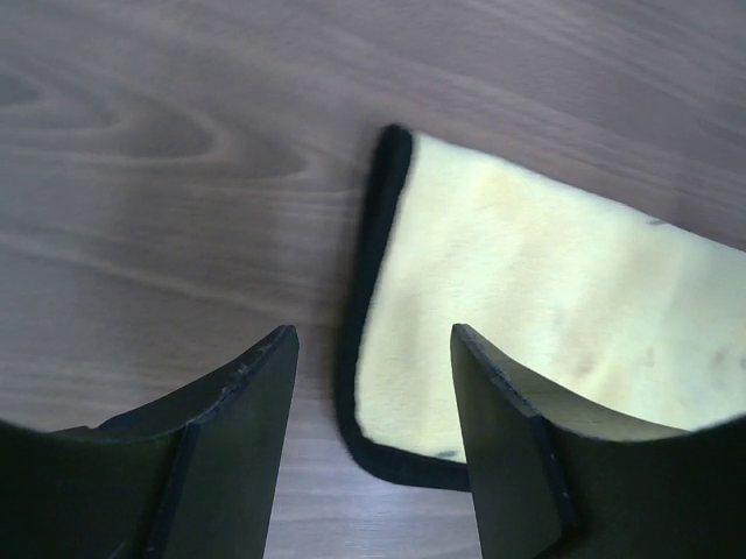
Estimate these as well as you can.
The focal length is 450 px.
(1) For moving the black hem at (400, 466) to the yellow towel at (612, 302), state the direction in the image: up or down.
Solution: Up.
(2) Horizontal direction for moving the black hem at (400, 466) to the yellow towel at (612, 302)? (left/right)
Solution: Right.
(3) Moving 80 mm along the pointing direction, do the gripper's fingertips undershoot the yellow towel at (612, 302)?
Solution: No.
